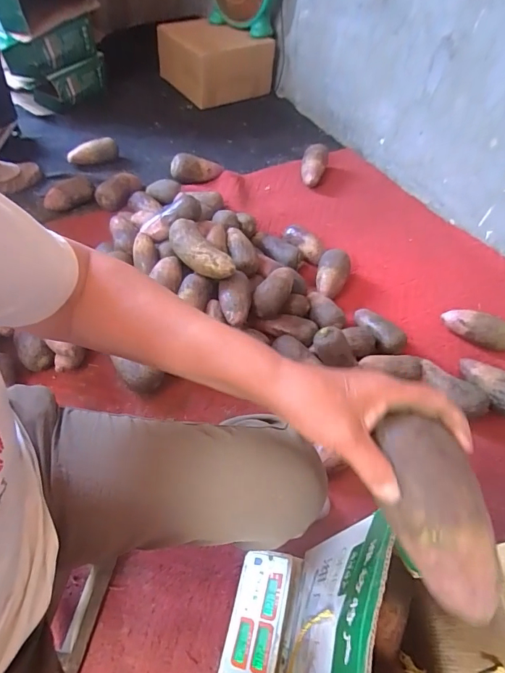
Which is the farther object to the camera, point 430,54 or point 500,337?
point 430,54

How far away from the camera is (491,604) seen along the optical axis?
0.27 metres

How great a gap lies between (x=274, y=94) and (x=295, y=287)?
40.21 inches

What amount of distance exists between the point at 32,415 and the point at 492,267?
126.5 centimetres

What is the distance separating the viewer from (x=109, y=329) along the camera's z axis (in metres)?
0.34

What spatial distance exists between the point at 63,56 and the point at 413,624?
1.72m

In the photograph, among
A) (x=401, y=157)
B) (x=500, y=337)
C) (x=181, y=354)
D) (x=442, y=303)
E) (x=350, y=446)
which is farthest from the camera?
(x=401, y=157)

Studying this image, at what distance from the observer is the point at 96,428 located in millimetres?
408

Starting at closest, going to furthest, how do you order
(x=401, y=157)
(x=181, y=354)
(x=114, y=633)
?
(x=181, y=354)
(x=114, y=633)
(x=401, y=157)

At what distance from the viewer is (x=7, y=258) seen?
0.27m

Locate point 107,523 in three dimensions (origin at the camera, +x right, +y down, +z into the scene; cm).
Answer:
(-14.7, 19.0, 38.9)

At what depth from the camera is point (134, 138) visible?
1442 millimetres

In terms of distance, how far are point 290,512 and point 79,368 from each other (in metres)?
0.68

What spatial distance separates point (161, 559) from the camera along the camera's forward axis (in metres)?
0.69

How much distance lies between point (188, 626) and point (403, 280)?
3.249 feet

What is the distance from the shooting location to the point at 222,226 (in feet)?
3.42

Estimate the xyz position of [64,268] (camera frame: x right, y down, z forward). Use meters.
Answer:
(-0.144, -0.051, 0.307)

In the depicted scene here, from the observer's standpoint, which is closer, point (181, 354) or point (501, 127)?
point (181, 354)

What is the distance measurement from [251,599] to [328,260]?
2.651ft

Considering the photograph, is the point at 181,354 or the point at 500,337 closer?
the point at 181,354

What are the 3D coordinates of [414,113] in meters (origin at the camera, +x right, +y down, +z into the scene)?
(0.466, -0.645, 1.312)

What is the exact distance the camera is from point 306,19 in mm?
1461

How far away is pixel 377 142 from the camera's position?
147.6 centimetres
